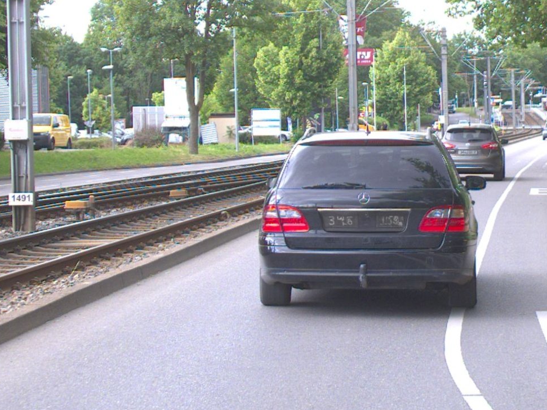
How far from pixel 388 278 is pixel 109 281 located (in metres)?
3.55

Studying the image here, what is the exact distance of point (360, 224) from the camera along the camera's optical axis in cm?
1454

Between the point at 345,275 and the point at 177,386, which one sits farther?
the point at 345,275

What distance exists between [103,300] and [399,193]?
3000 mm

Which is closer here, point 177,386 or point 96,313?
point 177,386

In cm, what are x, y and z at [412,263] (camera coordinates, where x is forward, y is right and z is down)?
(1441, 104, 43)

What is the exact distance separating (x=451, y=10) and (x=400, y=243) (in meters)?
60.6

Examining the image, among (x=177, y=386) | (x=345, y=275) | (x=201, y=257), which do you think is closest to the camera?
(x=177, y=386)

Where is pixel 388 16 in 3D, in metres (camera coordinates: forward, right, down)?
(74.65, 4.46, -7.28)

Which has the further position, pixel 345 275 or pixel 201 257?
pixel 201 257

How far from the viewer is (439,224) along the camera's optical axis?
47.4 feet

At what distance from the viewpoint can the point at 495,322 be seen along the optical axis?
15.0 m

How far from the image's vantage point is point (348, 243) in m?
14.6

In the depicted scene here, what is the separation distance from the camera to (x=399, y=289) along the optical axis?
14.4 m

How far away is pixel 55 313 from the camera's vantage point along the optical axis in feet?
47.5

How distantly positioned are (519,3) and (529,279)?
43.0 m

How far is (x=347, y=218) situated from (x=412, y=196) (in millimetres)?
528

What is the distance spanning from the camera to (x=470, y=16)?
6764cm

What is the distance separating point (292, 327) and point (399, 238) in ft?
3.54

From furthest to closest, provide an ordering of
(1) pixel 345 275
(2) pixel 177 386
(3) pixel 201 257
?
(3) pixel 201 257 → (1) pixel 345 275 → (2) pixel 177 386

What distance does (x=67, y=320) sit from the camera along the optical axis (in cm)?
1485

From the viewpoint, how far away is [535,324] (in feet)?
48.9

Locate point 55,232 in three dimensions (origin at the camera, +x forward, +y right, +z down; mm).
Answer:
(27659, -3104, 395)
